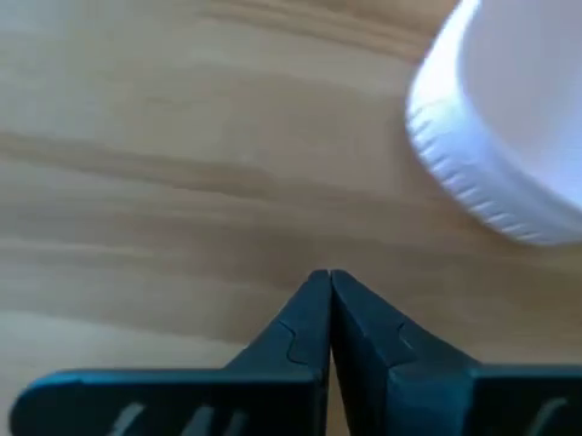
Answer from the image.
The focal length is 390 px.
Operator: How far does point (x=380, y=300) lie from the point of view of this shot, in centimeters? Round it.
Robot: 8 cm.
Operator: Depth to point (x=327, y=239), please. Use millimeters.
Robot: 122 mm.
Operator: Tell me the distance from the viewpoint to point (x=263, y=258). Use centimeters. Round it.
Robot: 12 cm.
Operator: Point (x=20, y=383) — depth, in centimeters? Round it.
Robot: 11 cm.
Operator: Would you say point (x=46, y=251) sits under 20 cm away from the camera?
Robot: Yes.
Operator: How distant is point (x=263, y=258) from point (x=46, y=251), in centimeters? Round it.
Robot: 6 cm.
